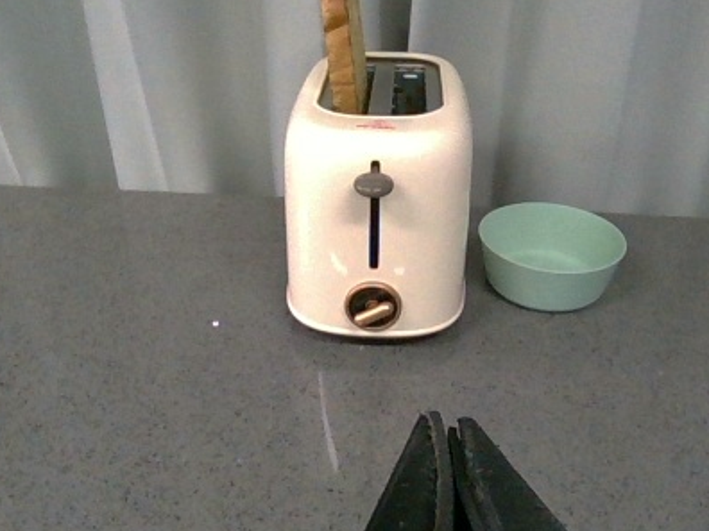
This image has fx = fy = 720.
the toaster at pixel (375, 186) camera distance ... 43.1 centimeters
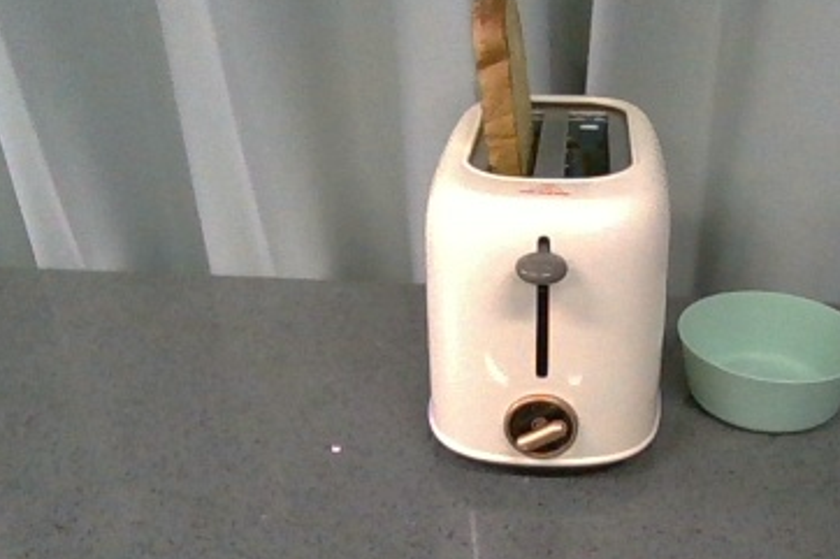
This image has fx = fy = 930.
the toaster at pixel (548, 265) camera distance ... 43.8 centimeters
